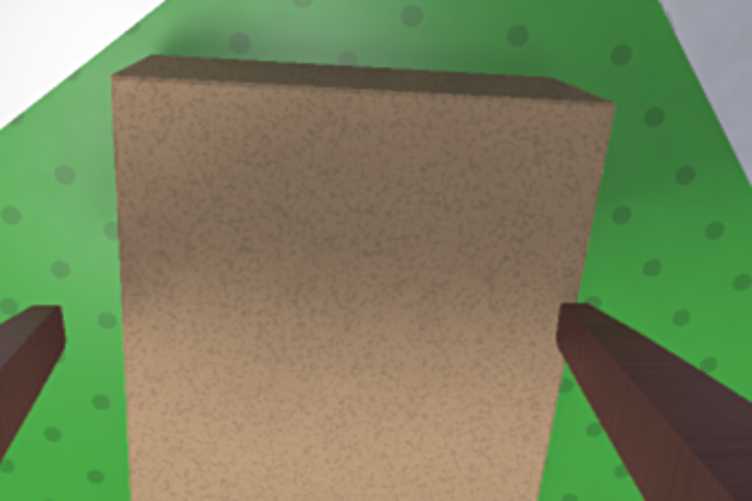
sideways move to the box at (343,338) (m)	0.007 right
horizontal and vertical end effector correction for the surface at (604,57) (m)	0.075 right, 0.048 up
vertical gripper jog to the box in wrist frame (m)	0.008 down
